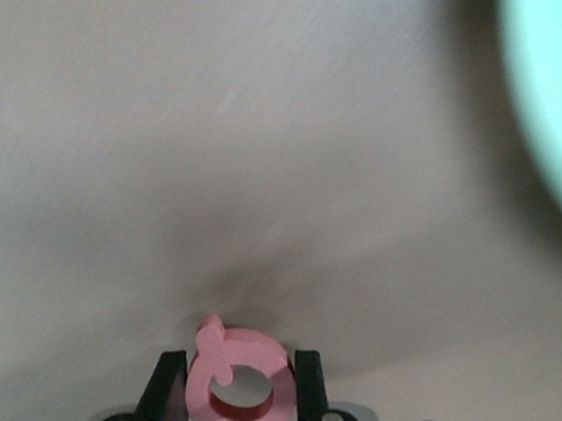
What distance separates the surface at (555, 174) from the surface at (544, 29)?
[1] 4.1 cm
[2] 2.6 cm

[1] 4.1 cm

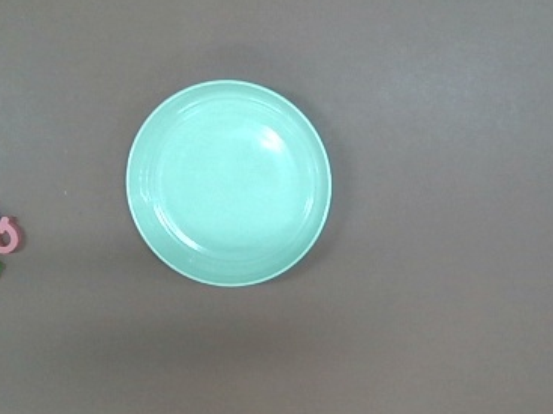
What distance separates the surface at (457, 178) from the surface at (222, 137)?
[1] 8.2 cm
[2] 13.9 cm
[3] 23.7 cm

[3] 23.7 cm

